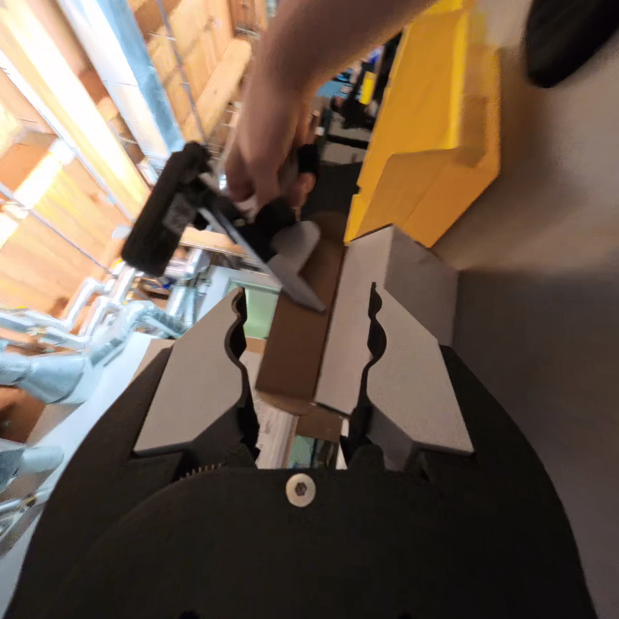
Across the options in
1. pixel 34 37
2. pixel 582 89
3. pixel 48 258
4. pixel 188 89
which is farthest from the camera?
pixel 188 89

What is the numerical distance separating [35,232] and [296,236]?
327.9 cm

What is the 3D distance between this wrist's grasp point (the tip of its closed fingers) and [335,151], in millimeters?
4081

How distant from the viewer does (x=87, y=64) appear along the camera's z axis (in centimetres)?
227.4

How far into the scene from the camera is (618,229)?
4.93 inches

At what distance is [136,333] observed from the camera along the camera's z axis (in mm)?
2766

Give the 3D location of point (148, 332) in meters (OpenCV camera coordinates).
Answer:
(-2.072, 0.292, 3.341)

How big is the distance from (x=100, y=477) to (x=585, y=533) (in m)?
0.181

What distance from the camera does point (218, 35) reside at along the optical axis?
4.448 m

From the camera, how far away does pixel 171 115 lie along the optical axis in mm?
2536

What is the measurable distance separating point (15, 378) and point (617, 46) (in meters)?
2.988

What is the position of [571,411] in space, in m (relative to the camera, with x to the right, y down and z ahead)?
(0.128, 0.050, 0.127)

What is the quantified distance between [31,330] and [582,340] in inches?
109.19

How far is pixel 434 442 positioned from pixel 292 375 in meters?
0.163

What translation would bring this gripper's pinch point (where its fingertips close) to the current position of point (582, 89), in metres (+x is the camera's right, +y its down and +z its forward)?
(0.174, -0.126, 0.013)

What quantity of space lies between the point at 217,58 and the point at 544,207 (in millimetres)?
6468

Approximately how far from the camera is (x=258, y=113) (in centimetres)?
19.2

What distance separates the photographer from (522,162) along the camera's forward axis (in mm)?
206

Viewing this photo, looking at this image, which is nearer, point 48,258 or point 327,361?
point 327,361

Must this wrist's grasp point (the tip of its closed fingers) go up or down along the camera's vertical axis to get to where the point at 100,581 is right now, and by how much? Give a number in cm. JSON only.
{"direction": "down", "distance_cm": 5.6}

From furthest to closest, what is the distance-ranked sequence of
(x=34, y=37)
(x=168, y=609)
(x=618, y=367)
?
(x=34, y=37) → (x=618, y=367) → (x=168, y=609)

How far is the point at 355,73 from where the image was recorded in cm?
400.3

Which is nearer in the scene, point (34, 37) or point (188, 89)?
point (34, 37)

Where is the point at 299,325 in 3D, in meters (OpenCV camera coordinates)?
(-0.008, 0.014, 0.228)

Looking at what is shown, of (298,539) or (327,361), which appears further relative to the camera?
(327,361)

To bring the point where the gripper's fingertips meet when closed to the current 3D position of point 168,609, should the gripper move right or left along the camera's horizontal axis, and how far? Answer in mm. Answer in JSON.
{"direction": "left", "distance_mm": 20}

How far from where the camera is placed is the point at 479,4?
379mm
